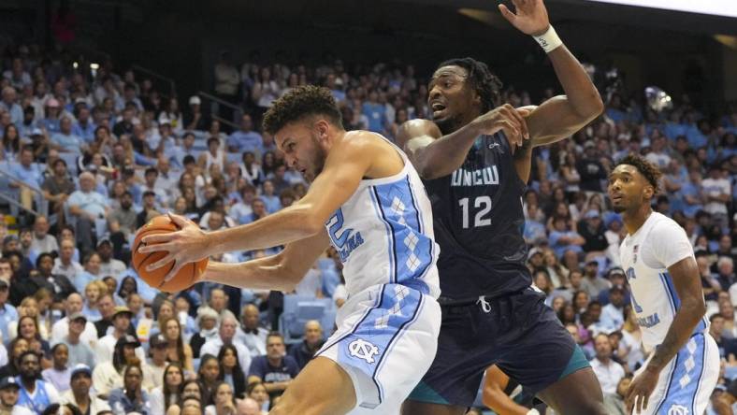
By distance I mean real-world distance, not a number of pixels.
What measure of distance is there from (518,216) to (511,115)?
837 mm

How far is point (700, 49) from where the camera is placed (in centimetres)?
2406

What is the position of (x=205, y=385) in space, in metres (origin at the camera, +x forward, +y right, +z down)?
(9.79, -1.52, 1.66)

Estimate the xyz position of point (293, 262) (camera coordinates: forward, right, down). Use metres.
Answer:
(4.54, -0.33, 0.24)

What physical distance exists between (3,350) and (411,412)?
224 inches

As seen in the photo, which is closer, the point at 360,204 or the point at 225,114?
the point at 360,204

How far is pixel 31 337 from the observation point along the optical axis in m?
9.38

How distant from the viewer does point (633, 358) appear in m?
12.3

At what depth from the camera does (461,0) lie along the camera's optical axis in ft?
55.8

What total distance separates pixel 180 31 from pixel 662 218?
15912 mm

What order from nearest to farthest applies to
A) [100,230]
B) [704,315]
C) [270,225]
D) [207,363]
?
1. [270,225]
2. [704,315]
3. [207,363]
4. [100,230]

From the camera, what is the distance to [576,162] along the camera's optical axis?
57.3ft

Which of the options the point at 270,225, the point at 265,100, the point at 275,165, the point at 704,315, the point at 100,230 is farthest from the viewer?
the point at 265,100

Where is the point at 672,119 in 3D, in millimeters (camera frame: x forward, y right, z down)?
(21031, 6090, -1768)

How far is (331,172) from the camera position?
3855mm

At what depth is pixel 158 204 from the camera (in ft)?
42.1

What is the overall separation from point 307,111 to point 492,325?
138 centimetres

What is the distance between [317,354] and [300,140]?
2.73ft

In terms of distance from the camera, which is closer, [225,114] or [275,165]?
[275,165]

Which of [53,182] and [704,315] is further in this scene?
[53,182]

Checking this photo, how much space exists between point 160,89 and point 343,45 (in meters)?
4.31

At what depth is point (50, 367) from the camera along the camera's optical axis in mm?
9492

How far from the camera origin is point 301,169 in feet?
13.6
